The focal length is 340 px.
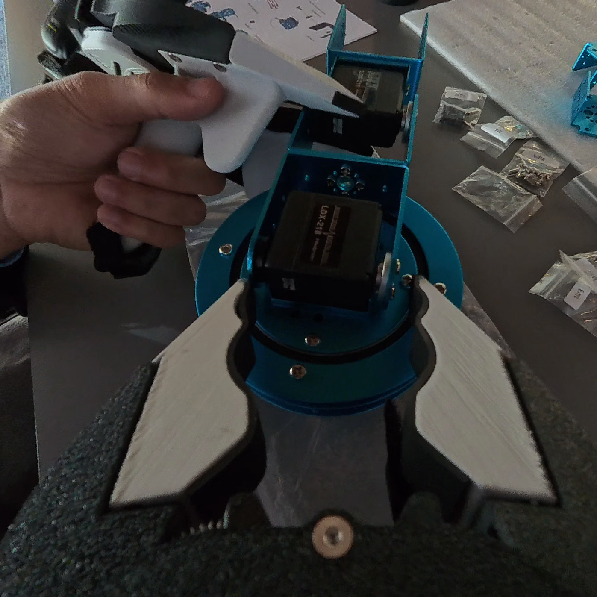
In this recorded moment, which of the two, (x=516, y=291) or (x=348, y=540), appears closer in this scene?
(x=348, y=540)

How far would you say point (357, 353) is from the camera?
0.448 ft

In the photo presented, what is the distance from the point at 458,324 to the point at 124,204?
182 mm

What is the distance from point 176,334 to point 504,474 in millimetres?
213

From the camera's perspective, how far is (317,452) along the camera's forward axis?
18.8cm

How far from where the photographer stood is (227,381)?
0.086 m

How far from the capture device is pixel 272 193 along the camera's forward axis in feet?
0.479

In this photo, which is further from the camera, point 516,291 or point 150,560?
point 516,291

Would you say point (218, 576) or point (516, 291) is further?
point (516, 291)

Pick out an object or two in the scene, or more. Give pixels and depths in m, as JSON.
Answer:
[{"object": "foam sheet", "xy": [526, 39], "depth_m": 0.361}, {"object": "grey table", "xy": [104, 328], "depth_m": 0.244}, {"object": "open booklet", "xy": [281, 4], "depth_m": 0.442}]

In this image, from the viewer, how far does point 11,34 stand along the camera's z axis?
0.455 metres

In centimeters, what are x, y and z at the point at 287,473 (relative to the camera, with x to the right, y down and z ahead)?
(-0.5, 9.6, 18.4)

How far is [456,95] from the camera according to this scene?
326 mm

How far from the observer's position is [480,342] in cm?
9.1

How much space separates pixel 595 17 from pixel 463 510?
565 mm

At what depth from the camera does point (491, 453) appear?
6.2 centimetres

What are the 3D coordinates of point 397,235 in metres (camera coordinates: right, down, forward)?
(0.039, -0.024, 0.129)

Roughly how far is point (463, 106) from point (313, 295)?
0.296 metres
